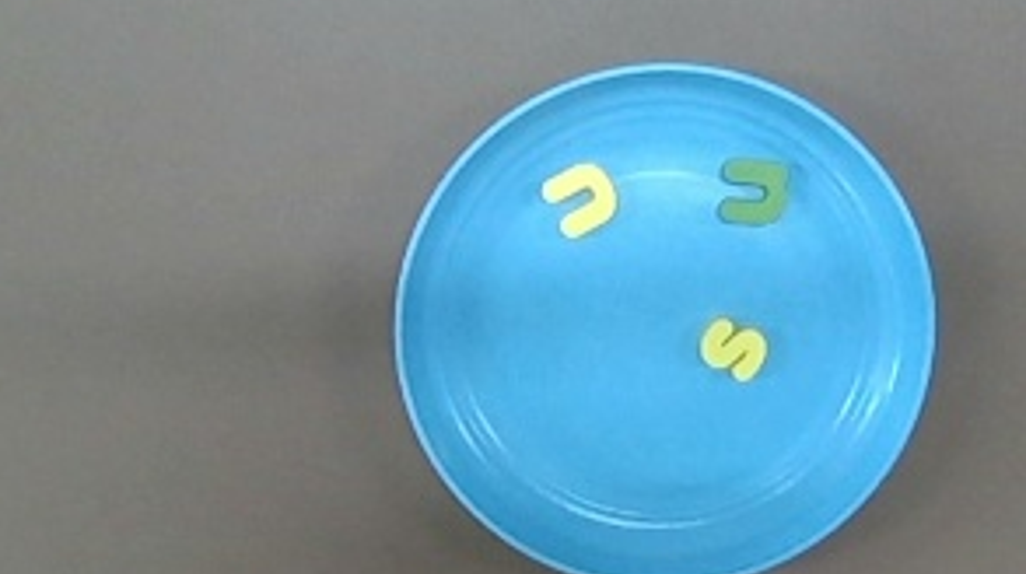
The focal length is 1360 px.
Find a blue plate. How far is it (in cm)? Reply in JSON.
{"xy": [667, 288], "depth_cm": 51.2}
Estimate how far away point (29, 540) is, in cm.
54.1
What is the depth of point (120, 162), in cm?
50.1
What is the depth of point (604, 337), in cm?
51.6
